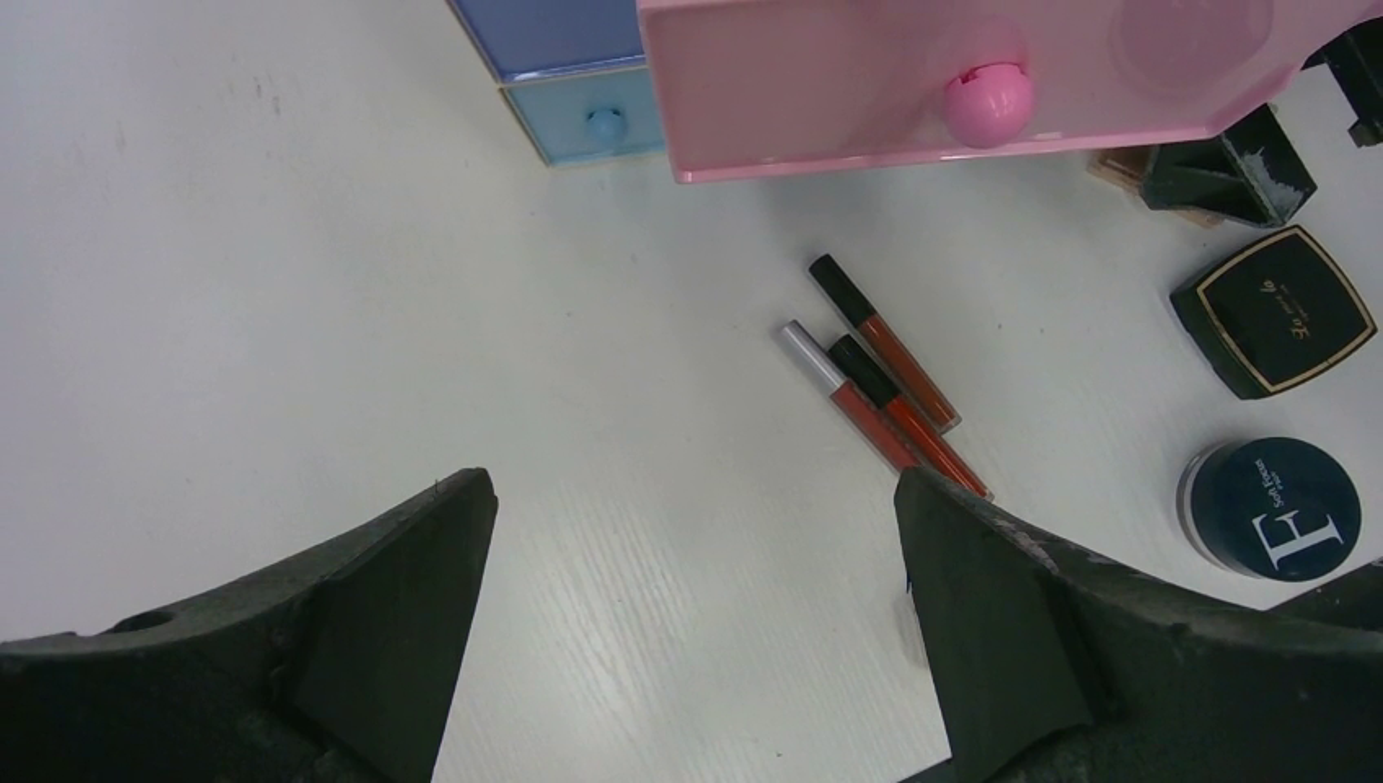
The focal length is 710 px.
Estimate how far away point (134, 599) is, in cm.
35.0
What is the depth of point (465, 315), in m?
0.360
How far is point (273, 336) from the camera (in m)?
0.364
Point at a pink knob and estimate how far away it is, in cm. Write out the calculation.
Location: (992, 90)
Edges: (945, 106), (1033, 106)
Apparent span = 1033 − 945 = 88 px
Physical span ≈ 1.8 cm
Distance from the camera = focal length × physical span / apparent span = 710 × 1.8 / 88 = 14.5 cm
